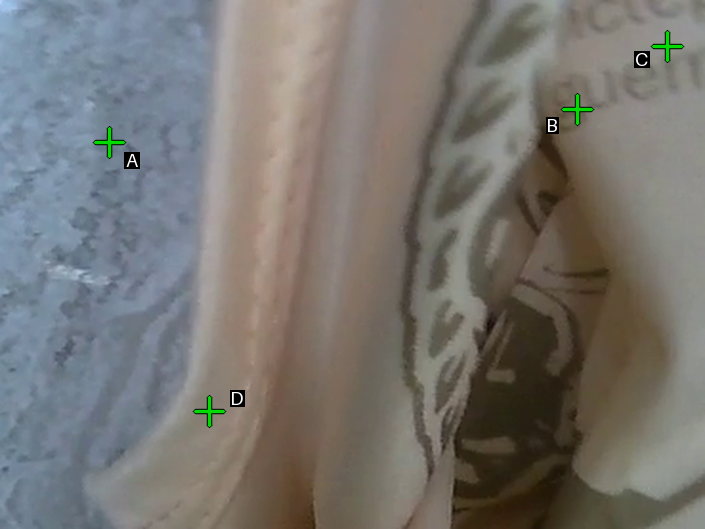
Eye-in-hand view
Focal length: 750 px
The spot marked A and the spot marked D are 3.0 centimetres apart.
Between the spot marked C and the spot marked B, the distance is 0.9 centimetres.
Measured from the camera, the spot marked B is 6.7 centimetres away.
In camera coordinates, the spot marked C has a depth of 6.6 centimetres.
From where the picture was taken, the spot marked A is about 7.6 centimetres away.
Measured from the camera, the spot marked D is 8.0 centimetres away.
